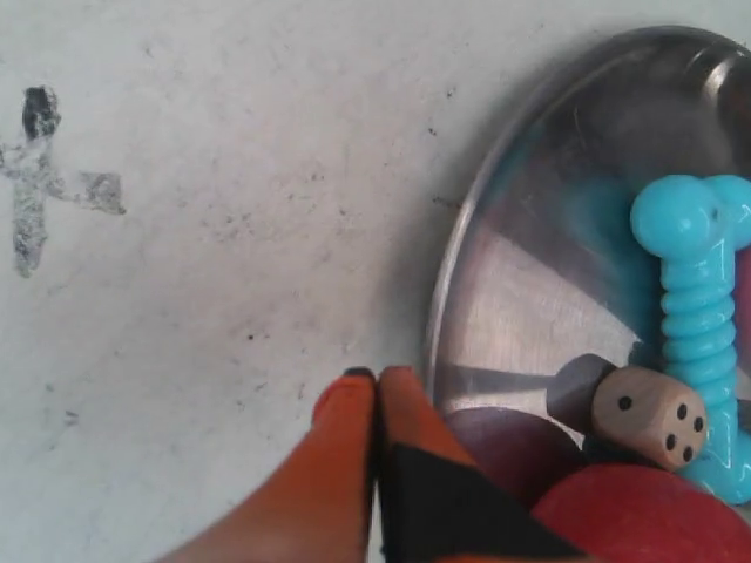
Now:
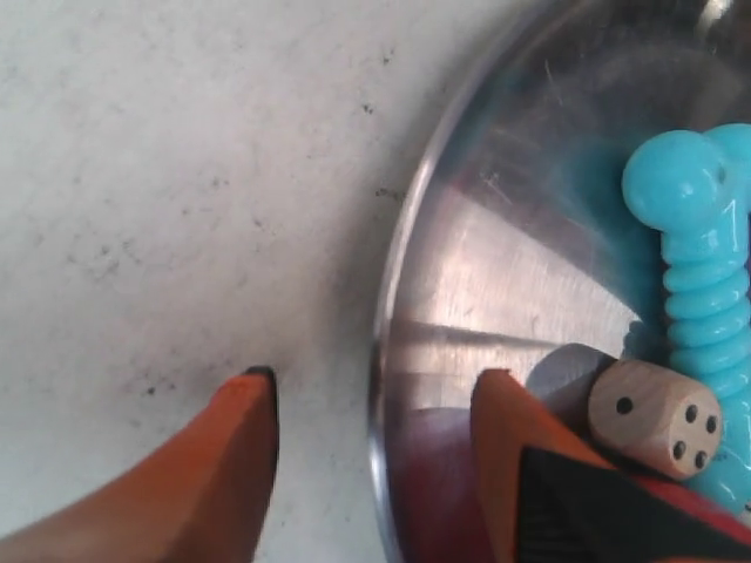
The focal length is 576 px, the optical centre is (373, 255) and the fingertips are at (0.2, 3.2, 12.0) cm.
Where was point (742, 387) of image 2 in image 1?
[724, 399]
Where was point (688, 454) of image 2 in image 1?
[678, 447]
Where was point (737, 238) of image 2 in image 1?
[725, 270]
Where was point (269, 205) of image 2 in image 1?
[351, 199]
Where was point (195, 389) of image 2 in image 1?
[284, 341]
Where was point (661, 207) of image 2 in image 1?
[662, 237]
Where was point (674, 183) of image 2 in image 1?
[674, 218]
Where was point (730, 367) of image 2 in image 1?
[715, 380]
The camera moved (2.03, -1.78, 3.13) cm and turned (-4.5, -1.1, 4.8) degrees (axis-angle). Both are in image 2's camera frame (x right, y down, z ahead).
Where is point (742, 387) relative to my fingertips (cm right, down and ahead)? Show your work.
In image 1: (724, 399)
Lens distortion: small
With the camera's turn undone = (724, 399) rotated by (4.5, 1.1, -4.8) degrees = (743, 323)
Parallax in y = 323 − 387 = -64 px
Pixels from centre = 323 − 255 = 68 px
Depth = (focal length × move down − pixels from centre × move ahead) / parallax = (576 × (-1.78) − 68 × 3.13) / (-64) = (-1025.28 − 212.84) / (-64) = -1238.12 / (-64) = 19.3 cm
Right of the camera = (x − centre x) × depth / focal length = (742 − 373) × 19.3 / 576 = 12.4 cm
Down from the camera = (y − centre y) × depth / focal length = (387 − 255) × 19.3 / 576 = 4.4 cm
Offset = (right, down, depth) − fingertips = (12.4, 4.4, 19.3) − (0.2, 3.2, 12.0) = (12.2, 1.2, 7.3) cm
Would the fingertips close on that exact spot? no
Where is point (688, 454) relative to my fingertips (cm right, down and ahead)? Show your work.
In image 1: (678, 447)
Lens distortion: small
With the camera's turn undone = (678, 447) rotated by (4.5, 1.1, -4.8) degrees = (699, 374)
Parallax in y = 374 − 454 = -80 px
Pixels from centre = 374 − 255 = 119 px
Depth = (focal length × move down − pixels from centre × move ahead) / parallax = (576 × (-1.78) − 119 × 3.13) / (-80) = (-1025.28 − 372.47) / (-80) = -1397.75 / (-80) = 17.5 cm
Right of the camera ≈ 9.4 cm
Down from the camera ≈ 6.0 cm
Offset = (right, down, depth) − fingertips = (9.4, 6.0, 17.5) − (0.2, 3.2, 12.0) = (9.2, 2.8, 5.5) cm
Would the fingertips close on that exact spot? no
